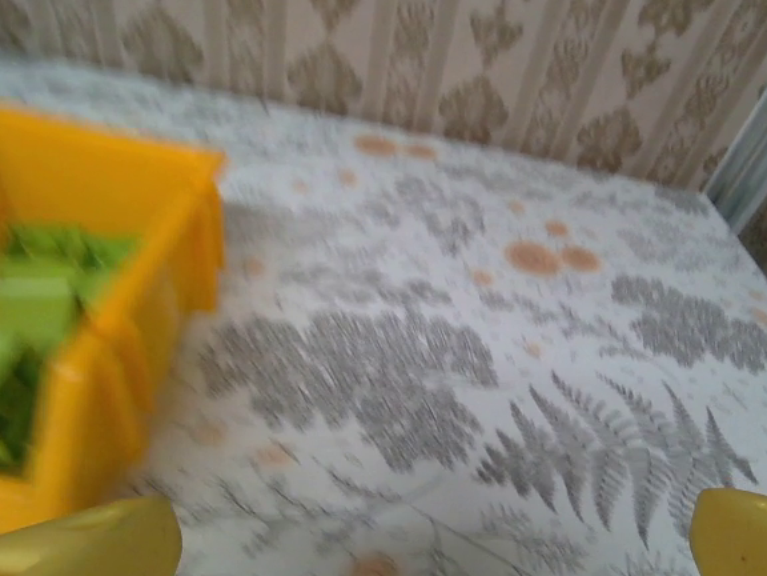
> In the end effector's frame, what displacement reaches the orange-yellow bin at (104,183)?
15.5 centimeters left, 2.7 centimeters up and 18.2 centimeters forward.
